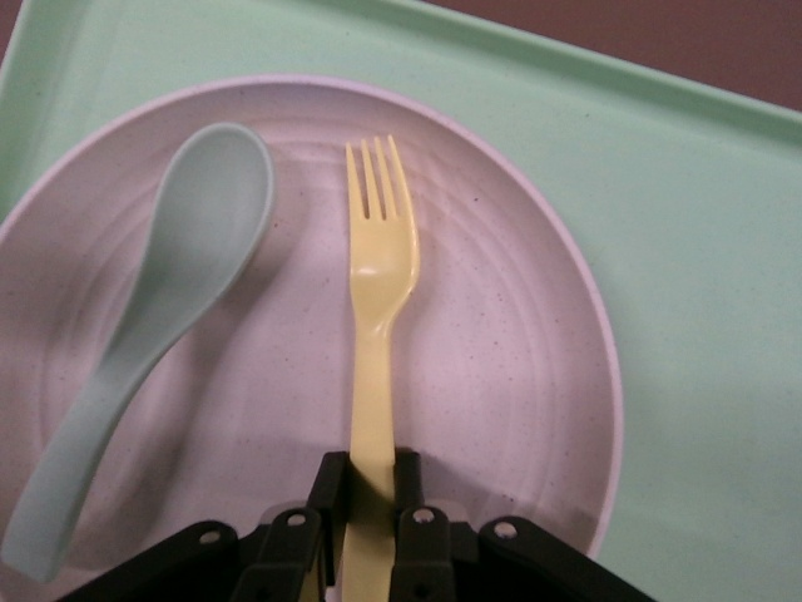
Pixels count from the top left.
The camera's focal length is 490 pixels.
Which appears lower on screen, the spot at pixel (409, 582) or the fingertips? The spot at pixel (409, 582)
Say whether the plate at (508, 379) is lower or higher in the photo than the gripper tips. Higher
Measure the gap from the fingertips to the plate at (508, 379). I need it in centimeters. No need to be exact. 6 cm
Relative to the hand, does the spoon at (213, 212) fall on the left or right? Left
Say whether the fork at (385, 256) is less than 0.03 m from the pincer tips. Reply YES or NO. NO
